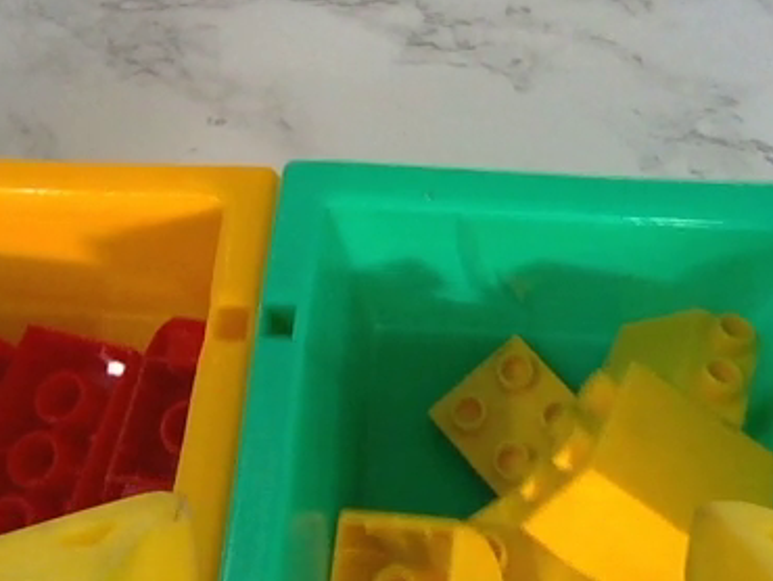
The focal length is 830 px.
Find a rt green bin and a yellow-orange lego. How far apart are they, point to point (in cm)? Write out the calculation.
Rt green bin: pixel (404, 270), depth ≈ 19.2 cm
Yellow-orange lego: pixel (502, 410), depth ≈ 21.1 cm
Difference across the image ≈ 4.4 cm
Depth difference = 21.1 − 19.2 = 1.9 cm
Distance = √(difference across the image² + depth difference²) = √(4.4² + 1.9²) = 4.8 cm
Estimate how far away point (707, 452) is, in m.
0.17
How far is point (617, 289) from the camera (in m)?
0.19
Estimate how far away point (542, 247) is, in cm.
17.5
